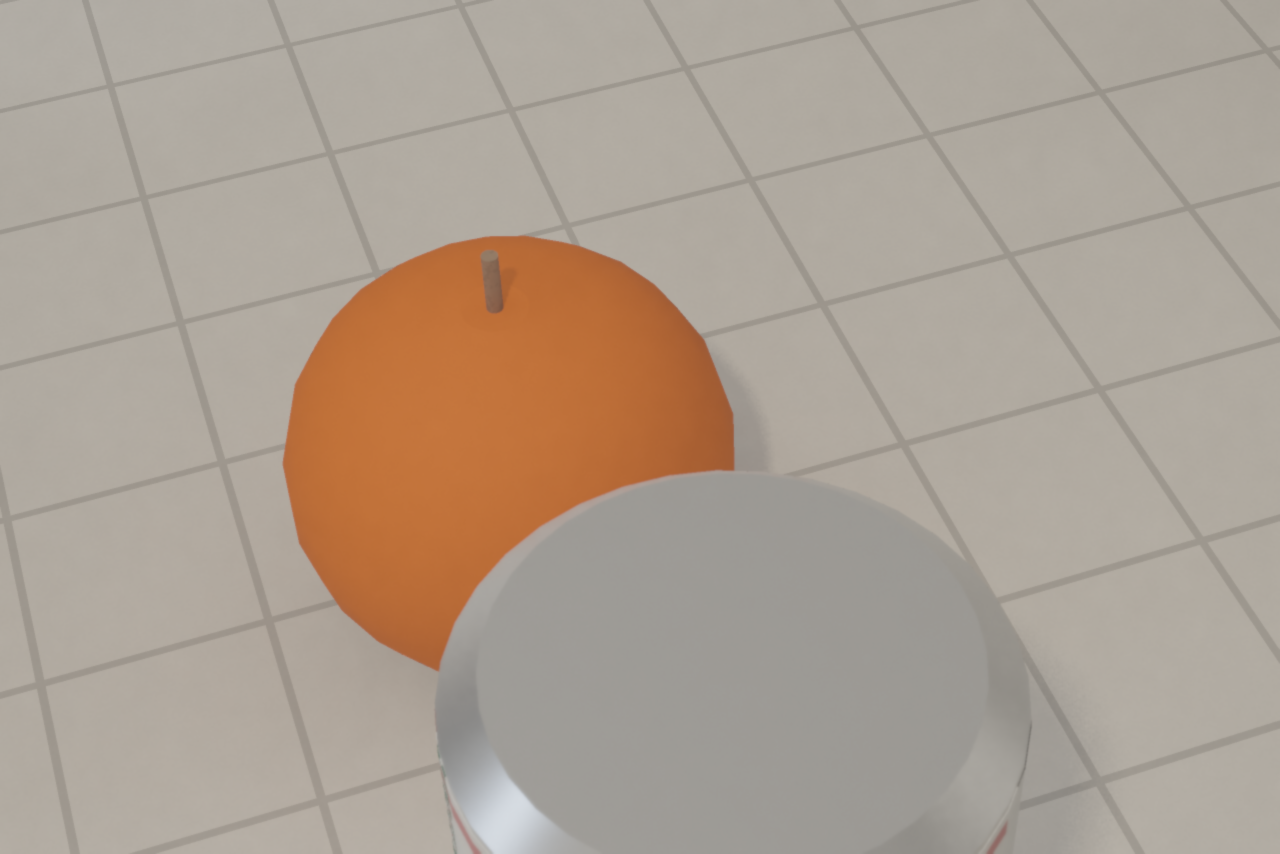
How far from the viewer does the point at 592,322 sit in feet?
1.112

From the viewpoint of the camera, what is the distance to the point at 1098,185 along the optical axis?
1.477 feet

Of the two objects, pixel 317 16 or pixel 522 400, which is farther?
pixel 317 16

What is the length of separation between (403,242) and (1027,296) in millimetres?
118

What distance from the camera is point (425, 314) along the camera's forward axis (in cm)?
34.0

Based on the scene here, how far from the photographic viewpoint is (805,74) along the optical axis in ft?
1.564

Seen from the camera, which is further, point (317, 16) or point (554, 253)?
point (317, 16)

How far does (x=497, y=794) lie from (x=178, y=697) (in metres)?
0.185

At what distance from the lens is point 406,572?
335mm

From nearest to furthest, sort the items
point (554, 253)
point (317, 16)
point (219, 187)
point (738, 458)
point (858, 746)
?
1. point (858, 746)
2. point (554, 253)
3. point (738, 458)
4. point (219, 187)
5. point (317, 16)

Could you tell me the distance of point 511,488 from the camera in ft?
1.077

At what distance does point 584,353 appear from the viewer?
335 millimetres

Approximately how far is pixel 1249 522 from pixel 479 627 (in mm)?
215

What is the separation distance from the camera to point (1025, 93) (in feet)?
1.543

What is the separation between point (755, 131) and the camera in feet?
1.525

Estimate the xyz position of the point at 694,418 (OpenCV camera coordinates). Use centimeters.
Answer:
(0.8, -0.1, 34.3)

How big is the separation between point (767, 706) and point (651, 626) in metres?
0.014

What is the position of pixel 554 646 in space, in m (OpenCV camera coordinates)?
(-0.008, 0.019, 0.207)

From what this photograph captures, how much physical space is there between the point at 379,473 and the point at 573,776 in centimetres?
14.0

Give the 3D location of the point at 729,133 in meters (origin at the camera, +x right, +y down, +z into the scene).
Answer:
(0.018, -0.058, 0.465)

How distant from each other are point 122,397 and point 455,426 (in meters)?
0.112

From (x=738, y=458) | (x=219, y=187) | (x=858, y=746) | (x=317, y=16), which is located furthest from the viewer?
(x=317, y=16)

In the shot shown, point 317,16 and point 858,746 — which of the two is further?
point 317,16
